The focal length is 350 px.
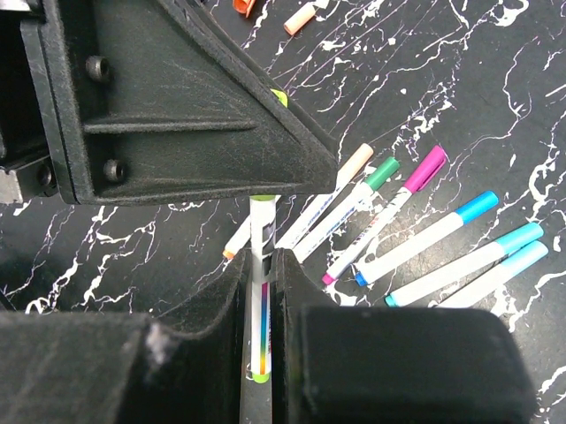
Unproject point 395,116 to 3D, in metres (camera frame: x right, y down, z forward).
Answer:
(0.095, -0.084, 0.295)

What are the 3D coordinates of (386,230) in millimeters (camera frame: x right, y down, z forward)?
(84, 12, 284)

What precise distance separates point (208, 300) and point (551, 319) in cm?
26.9

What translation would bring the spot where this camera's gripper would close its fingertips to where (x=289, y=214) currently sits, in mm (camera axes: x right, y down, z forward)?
(13, -18, 157)

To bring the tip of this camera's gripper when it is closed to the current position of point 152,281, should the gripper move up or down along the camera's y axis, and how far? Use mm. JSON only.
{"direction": "down", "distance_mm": 47}

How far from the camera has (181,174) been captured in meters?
0.12

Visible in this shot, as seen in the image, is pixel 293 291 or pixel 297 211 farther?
pixel 297 211

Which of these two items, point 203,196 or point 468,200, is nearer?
point 203,196

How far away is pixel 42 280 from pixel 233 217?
228mm

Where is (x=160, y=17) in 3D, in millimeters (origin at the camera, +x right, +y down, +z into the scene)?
(-35, -56, 97)

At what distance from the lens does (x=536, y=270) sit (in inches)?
9.95

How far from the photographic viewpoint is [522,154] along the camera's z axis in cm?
26.6

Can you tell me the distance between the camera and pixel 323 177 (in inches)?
4.74

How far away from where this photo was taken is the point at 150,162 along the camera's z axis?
0.374ft

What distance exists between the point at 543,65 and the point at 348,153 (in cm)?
16.4

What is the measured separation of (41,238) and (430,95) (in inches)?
16.39

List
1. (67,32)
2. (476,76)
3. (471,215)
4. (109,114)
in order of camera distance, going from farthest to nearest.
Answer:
(476,76) → (471,215) → (109,114) → (67,32)

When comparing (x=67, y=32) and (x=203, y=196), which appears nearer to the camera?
(x=67, y=32)

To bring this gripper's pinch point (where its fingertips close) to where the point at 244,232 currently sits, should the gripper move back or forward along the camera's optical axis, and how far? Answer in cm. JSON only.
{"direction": "forward", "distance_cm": 15.8}

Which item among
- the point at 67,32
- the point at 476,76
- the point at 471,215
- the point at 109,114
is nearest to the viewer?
the point at 67,32

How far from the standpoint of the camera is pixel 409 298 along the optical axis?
266 millimetres

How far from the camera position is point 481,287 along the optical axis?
10.05 inches

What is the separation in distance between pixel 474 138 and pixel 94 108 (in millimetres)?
274

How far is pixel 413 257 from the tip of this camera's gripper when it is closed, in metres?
0.17

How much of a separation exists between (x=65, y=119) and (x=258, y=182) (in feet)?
0.19

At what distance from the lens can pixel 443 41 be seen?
293mm

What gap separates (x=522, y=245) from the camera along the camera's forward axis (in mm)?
251
